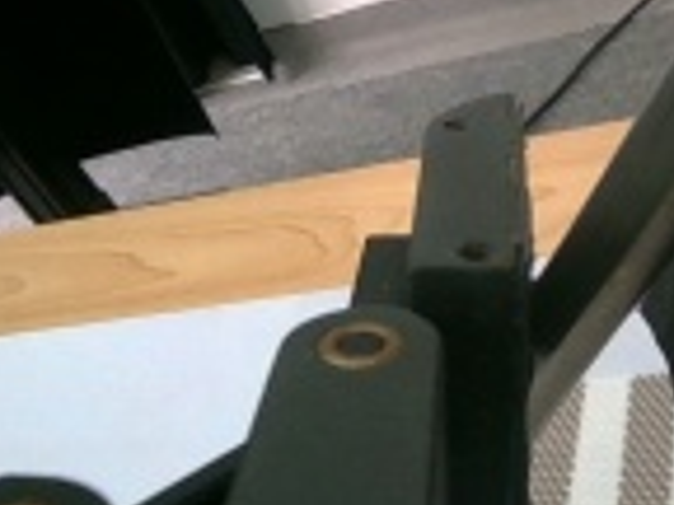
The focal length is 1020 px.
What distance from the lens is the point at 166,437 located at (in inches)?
12.01

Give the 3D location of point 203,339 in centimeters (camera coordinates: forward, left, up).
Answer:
(33.2, 3.9, -2.6)

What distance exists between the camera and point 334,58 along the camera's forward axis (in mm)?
1997

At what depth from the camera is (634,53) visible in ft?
4.928

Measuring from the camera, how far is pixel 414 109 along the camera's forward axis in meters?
1.713

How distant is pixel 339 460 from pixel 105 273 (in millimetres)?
382

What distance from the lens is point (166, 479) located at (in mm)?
292

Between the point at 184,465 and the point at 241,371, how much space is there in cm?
3.1

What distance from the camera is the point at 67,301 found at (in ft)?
1.420

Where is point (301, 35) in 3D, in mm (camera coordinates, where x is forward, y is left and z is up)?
(2020, 64, 434)

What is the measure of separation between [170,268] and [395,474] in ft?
1.170

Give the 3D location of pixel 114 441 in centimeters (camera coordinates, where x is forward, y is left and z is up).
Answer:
(31.6, 6.2, -5.4)

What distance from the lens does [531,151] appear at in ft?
1.163

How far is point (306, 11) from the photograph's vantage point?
199.0 cm

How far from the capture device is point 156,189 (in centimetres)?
192.3
